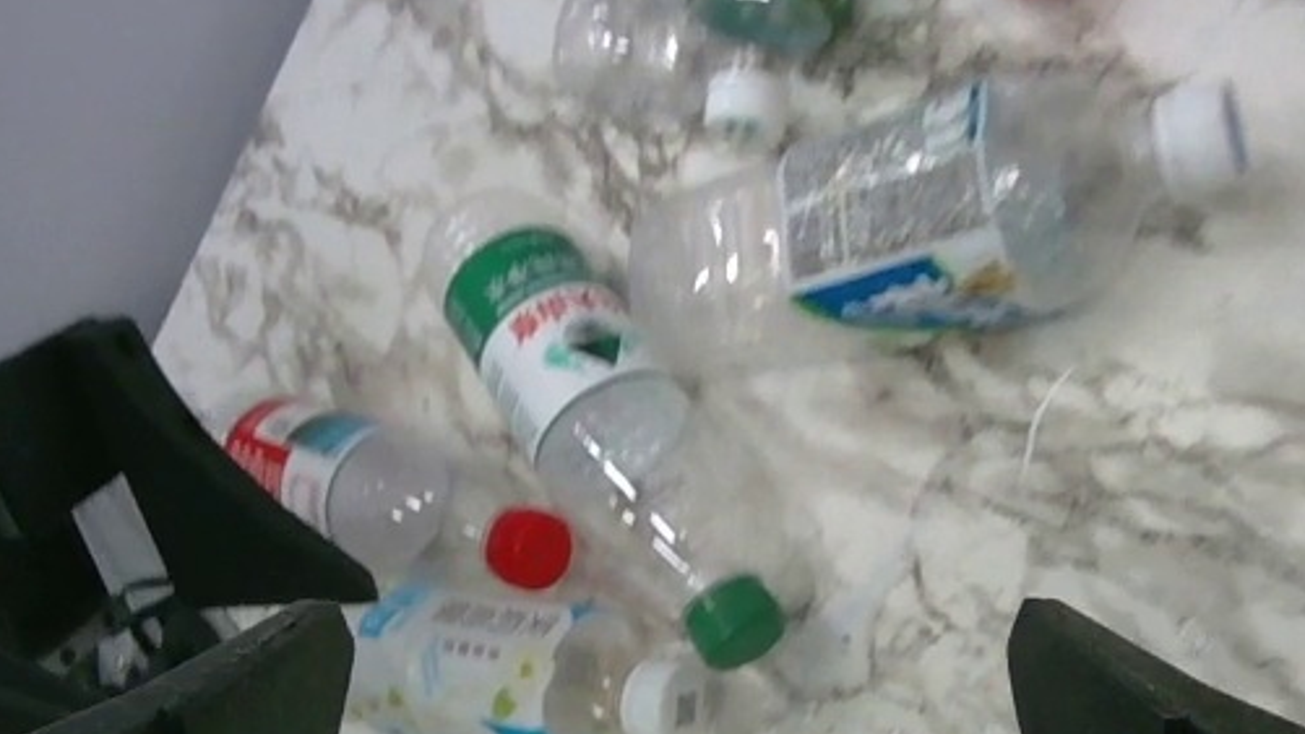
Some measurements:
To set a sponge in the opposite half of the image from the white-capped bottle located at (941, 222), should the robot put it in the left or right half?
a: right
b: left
b: left
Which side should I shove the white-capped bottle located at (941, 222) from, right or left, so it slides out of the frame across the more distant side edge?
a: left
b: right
b: right
